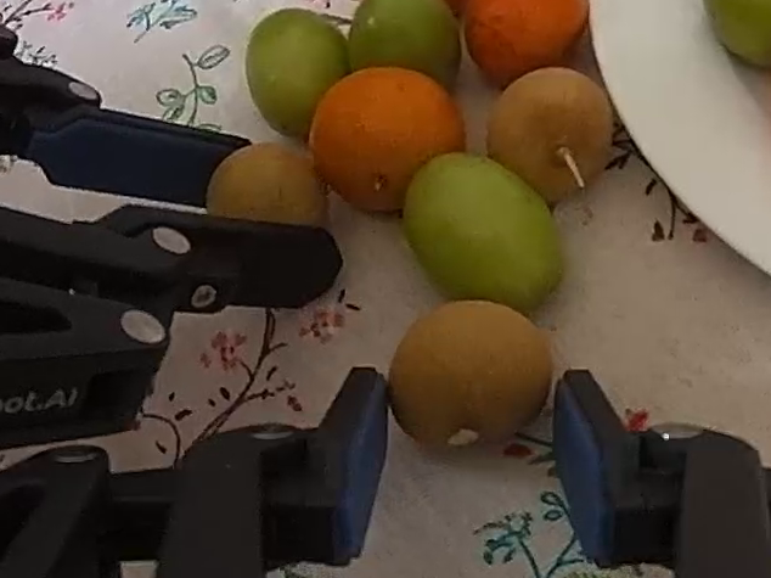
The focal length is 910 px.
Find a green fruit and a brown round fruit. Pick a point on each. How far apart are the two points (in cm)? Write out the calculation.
Green fruit: at (477, 224), depth ≈ 17.4 cm
Brown round fruit: at (262, 180), depth ≈ 19.1 cm
Offset across the image ≈ 4.6 cm
Depth offset = 19.1 - 17.4 = 1.7 cm
Distance = √(offset across the image² + depth offset²) = √(4.6² + 1.7²) = 4.9 cm
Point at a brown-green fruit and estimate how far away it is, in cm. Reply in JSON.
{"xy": [471, 372], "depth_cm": 14.0}
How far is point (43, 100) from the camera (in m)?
0.176
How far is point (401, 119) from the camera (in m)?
0.192
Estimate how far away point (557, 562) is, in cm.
15.3
